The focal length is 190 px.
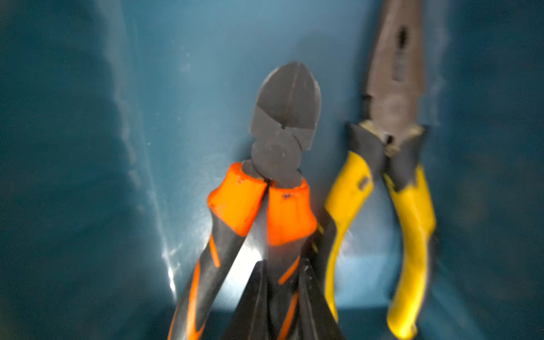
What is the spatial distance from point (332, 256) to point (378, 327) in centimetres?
5.7

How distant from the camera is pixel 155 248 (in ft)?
0.349

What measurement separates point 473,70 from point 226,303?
0.534ft

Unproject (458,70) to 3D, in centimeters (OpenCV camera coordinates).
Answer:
(7.8, -3.9, 8.2)

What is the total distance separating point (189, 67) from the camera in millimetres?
88

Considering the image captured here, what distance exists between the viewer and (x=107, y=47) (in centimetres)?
8.4

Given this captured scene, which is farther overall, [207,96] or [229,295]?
[229,295]

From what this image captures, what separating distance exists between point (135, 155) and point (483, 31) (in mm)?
158

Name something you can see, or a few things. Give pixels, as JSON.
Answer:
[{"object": "orange-black blunt pliers", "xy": [283, 117]}]

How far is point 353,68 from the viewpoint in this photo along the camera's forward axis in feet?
0.290

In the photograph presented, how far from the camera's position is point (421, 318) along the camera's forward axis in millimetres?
99

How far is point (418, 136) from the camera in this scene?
0.271 feet

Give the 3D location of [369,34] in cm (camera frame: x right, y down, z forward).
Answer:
(4.2, -5.5, 8.6)

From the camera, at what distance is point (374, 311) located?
11.3 centimetres

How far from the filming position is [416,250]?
0.305ft

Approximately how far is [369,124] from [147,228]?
0.122 meters

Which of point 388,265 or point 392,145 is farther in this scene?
point 388,265
